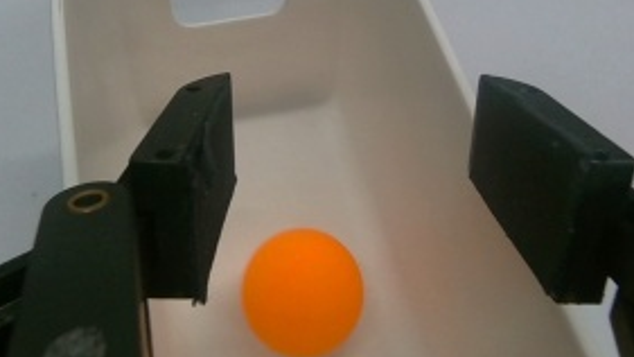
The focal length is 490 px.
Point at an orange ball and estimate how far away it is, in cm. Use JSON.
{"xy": [303, 292], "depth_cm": 17.0}
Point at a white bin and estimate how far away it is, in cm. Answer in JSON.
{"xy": [353, 93], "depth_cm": 20.2}
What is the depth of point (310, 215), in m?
0.205
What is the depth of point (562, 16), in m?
0.272
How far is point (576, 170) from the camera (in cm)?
7.1
